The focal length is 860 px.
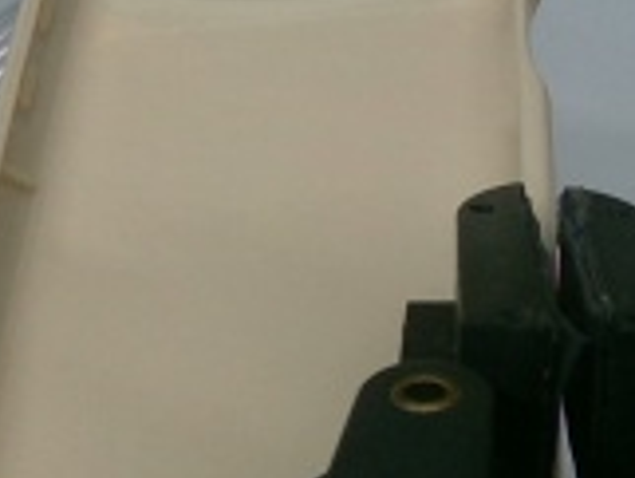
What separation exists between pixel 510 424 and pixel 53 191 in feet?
0.237

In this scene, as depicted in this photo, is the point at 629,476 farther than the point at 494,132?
No

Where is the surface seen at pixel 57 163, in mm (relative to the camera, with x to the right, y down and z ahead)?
(-34, -10, 122)

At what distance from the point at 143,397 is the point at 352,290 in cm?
2.6

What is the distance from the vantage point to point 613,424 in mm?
70

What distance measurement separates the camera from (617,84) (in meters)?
0.289

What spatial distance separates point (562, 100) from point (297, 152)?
0.660 feet

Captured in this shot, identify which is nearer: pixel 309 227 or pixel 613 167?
pixel 309 227

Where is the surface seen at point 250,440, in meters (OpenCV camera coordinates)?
(-0.007, 0.022, 0.097)

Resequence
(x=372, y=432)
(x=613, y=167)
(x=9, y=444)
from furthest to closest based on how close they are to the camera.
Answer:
(x=613, y=167) > (x=9, y=444) > (x=372, y=432)

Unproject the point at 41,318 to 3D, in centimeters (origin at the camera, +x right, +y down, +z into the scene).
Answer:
(-3.2, 0.9, 10.9)

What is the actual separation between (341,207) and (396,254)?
0.010 metres

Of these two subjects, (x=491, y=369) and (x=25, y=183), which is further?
(x=25, y=183)

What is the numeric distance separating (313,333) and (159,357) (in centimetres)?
1.8

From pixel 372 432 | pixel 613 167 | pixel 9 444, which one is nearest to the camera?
pixel 372 432

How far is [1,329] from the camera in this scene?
108 mm

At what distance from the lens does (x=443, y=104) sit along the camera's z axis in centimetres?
11.0

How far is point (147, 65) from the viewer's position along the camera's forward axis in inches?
5.15

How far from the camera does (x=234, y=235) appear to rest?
11.0 cm

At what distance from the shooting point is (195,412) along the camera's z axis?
100 millimetres

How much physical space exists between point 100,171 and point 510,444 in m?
0.071

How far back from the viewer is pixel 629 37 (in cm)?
30.5

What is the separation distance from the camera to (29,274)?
0.111 metres
